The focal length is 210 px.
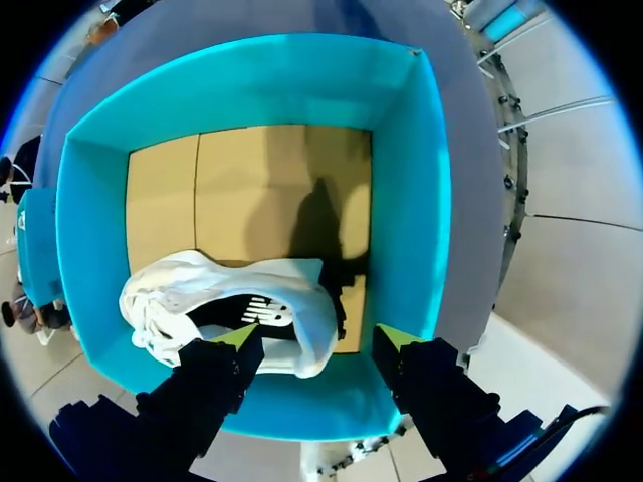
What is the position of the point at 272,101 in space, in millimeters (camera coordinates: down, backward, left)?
(-134, -162, 44)

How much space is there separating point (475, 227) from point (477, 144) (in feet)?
0.417

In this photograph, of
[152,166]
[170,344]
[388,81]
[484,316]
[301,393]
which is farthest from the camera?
[484,316]

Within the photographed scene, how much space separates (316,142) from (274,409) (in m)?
0.282

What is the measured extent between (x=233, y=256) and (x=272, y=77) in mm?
192

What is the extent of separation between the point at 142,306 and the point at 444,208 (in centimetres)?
26.9

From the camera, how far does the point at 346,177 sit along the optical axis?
22.7 cm

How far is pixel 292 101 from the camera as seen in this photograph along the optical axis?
0.539 feet

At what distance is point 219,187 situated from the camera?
0.224 metres

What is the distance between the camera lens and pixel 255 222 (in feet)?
0.758

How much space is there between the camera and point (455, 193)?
23.5 centimetres

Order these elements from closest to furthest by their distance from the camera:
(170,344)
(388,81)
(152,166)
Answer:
(388,81), (170,344), (152,166)

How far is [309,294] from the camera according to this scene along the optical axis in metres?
0.165

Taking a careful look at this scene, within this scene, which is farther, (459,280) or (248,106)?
(459,280)

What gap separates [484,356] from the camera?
89.6 cm

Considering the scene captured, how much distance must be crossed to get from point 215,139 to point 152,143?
4.32 inches

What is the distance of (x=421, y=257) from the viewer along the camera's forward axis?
0.121 meters

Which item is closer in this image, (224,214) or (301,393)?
(301,393)

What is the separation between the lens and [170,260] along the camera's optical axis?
211 mm

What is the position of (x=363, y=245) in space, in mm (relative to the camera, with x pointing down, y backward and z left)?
(0, -238, -50)

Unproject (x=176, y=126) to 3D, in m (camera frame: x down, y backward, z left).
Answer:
(-0.140, -0.177, 0.167)

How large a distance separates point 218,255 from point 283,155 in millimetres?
140

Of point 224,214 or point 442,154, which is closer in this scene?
point 442,154
